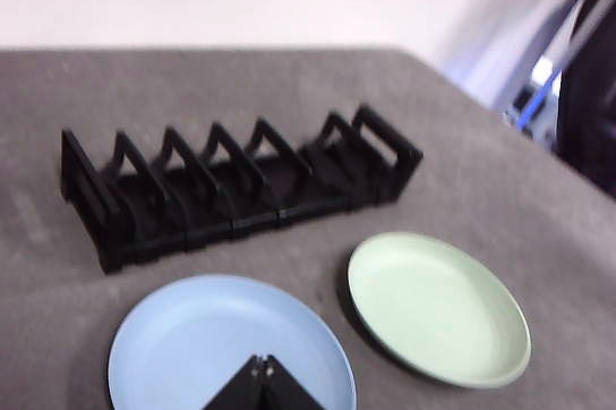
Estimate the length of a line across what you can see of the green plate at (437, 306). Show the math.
Actual span ≈ 20.2 cm
Edge pixels: (350, 258), (526, 364)
Span in pixels = √((526 − 350)² + (364 − 258)²) = 205 px
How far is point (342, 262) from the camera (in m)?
0.575
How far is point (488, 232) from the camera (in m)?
0.695
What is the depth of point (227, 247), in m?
0.540
